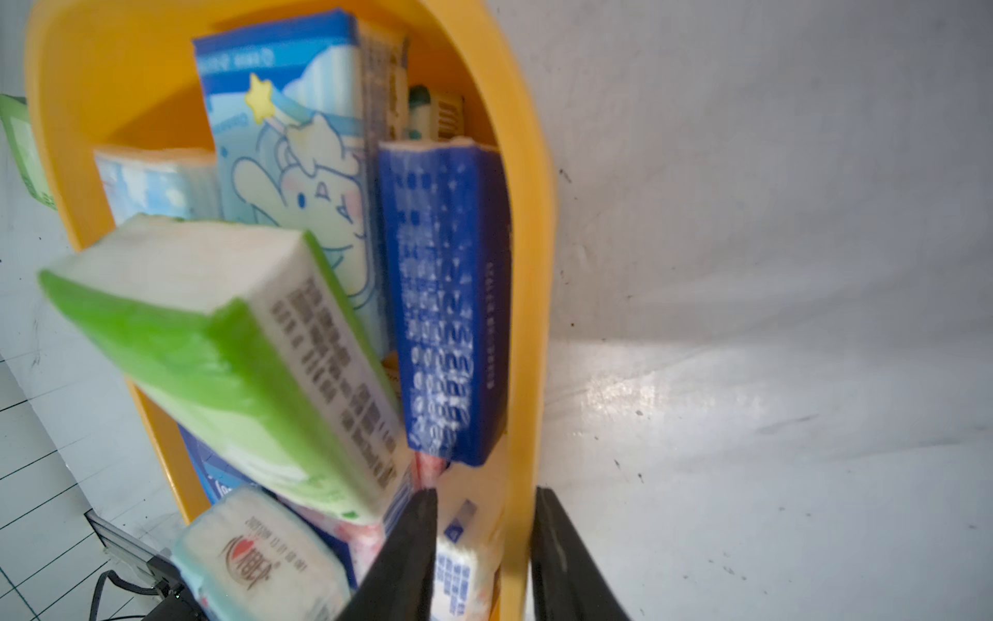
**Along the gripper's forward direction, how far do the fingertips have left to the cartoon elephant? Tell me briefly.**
Looks like 0.019 m.

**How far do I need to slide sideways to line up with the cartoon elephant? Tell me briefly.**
Roughly 0.040 m to the left.

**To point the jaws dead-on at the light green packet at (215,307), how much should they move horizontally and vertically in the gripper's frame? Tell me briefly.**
Move 0.043 m to the left and 0.064 m up.

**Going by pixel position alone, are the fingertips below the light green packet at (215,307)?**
Yes.

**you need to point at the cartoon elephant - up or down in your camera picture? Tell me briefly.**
Move the hand up.

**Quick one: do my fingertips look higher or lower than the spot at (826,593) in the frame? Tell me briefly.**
The fingertips are higher in the frame.

